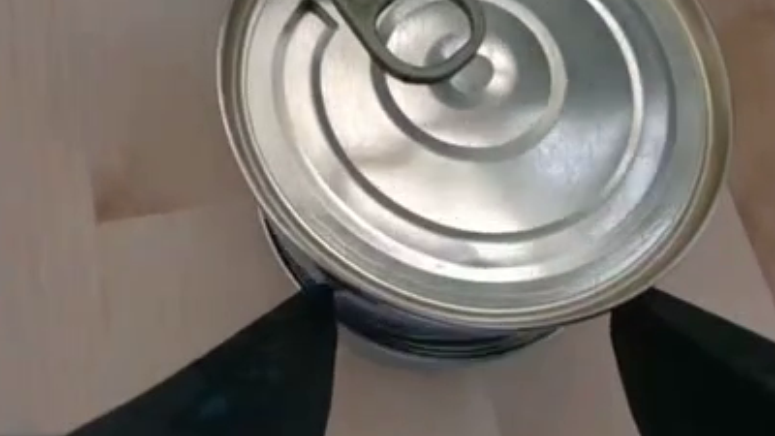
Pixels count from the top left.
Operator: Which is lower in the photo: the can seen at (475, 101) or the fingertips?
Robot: the fingertips
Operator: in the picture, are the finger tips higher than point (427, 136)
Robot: no
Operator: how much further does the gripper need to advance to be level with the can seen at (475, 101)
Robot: 1.5 centimeters
